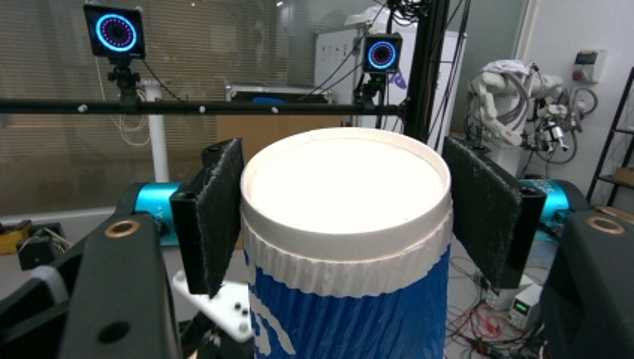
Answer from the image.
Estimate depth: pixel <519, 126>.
It's roughly 259.4 cm from the lens.

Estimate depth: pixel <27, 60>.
It's roughly 180.3 cm from the lens.

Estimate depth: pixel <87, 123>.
It's roughly 209.5 cm from the lens.

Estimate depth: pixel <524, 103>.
It's roughly 258.9 cm from the lens.

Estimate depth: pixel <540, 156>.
It's roughly 311.2 cm from the lens.

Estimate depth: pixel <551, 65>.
It's roughly 296.2 cm from the lens.

